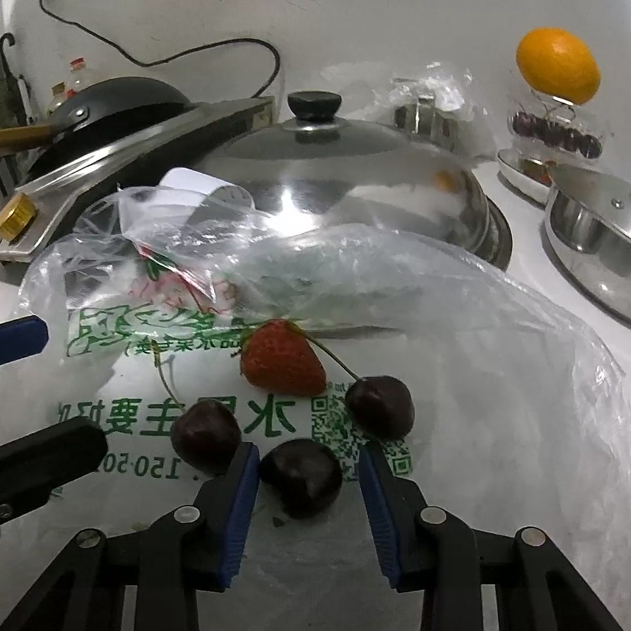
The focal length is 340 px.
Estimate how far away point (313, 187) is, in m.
0.191
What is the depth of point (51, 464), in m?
0.070
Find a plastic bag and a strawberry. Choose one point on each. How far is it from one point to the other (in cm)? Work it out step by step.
Plastic bag: pixel (520, 434), depth ≈ 10.0 cm
Strawberry: pixel (277, 360), depth ≈ 14.0 cm
Gap across the image ≈ 9.0 cm
Depth gap = 14.0 − 10.0 = 4.0 cm
Total distance = √(gap across the image² + depth gap²) = √(9.0² + 4.0²) = 9.8 cm
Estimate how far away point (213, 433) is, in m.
0.123
